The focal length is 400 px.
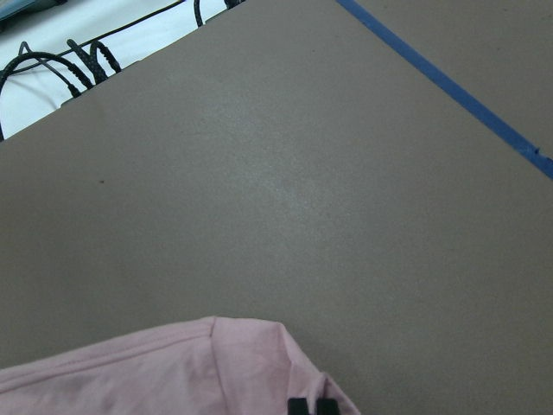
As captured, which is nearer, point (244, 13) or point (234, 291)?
point (234, 291)

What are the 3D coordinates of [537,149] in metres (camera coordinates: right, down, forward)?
(0.149, -0.033, 0.229)

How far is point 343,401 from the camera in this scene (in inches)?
6.84

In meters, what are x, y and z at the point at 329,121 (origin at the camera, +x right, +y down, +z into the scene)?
(0.033, -0.054, 0.256)

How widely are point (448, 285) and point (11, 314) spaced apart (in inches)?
9.36

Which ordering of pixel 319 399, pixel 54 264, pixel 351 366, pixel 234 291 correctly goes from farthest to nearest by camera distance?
pixel 54 264
pixel 234 291
pixel 351 366
pixel 319 399

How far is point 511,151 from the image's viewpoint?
23.0 centimetres

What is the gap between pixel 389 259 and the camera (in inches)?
8.34

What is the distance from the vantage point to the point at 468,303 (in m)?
0.197

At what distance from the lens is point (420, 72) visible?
0.264 m

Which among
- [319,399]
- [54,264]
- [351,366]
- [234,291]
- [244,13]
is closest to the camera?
[319,399]

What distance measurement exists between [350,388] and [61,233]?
18.8 cm

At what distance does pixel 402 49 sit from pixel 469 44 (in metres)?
0.044

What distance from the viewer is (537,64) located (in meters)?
0.255

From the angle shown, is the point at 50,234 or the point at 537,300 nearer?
the point at 537,300

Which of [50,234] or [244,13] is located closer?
[50,234]

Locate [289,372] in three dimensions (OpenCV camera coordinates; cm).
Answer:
(0.6, 8.0, 19.2)

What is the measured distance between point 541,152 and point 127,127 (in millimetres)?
259

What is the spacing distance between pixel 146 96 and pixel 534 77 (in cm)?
25.8

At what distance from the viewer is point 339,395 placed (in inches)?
6.87

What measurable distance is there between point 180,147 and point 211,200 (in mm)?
47

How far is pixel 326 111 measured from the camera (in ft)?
0.851

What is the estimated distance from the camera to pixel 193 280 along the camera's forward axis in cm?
22.0
